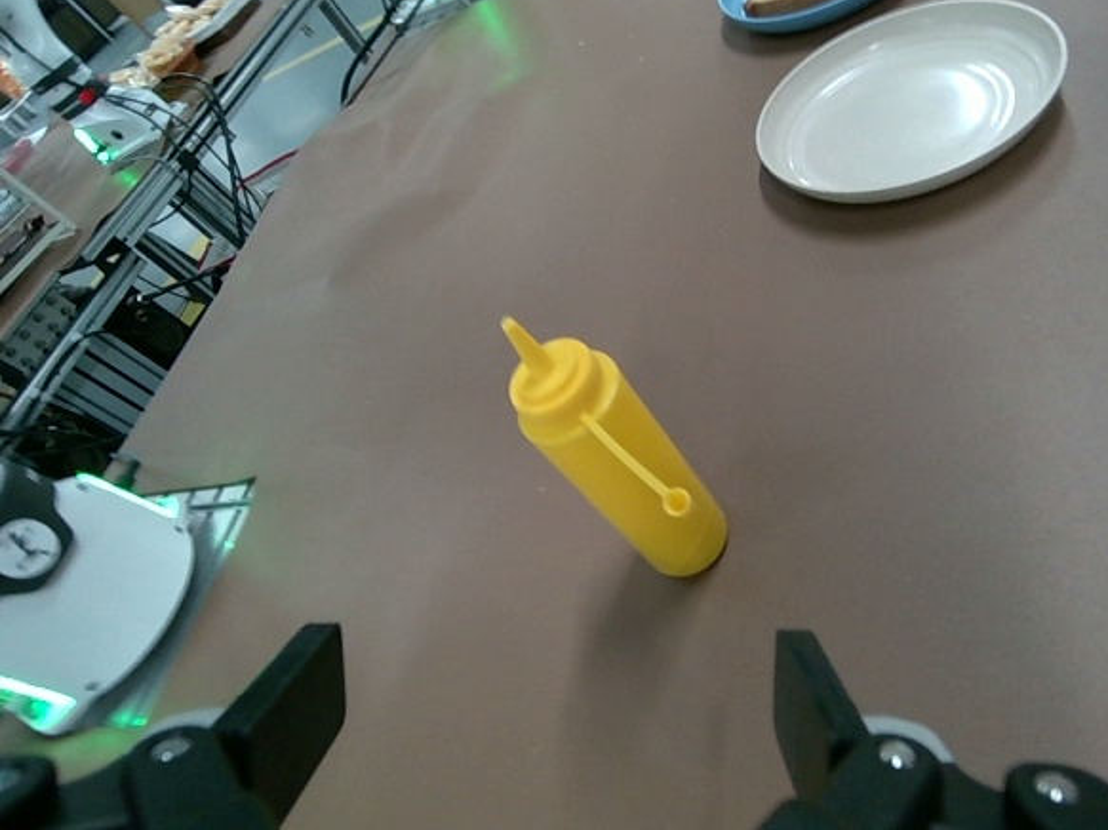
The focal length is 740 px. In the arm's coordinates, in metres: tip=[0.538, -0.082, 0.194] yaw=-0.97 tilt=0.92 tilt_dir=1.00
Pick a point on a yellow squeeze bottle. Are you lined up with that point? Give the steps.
Yellow squeeze bottle: at (577, 406)
Where the gripper would land if lowered vertically: (808, 798)
Gap right in the image ≈ -0.031 m
Gap up in the image ≈ 0.117 m
Image right, in the arm's axes = (cos(yaw), sin(yaw)) = (cos(-0.97), sin(-0.97)) = (0.565, -0.825)
Image up, in the arm's axes = (-sin(yaw), cos(yaw)) = (0.825, 0.565)
Move = gap right × image right + gap up × image up = -0.031 × (0.565, -0.825) + 0.117 × (0.825, 0.565) = (0.079, 0.092) m
New position = tip + move = (0.538, -0.082) + (0.079, 0.092) = (0.617, 0.010) m
Length of the move = √(0.079² + 0.092²) = 0.121 m
Lined up (within 0.02 m)? 0.121 ≥ 0.02, so no
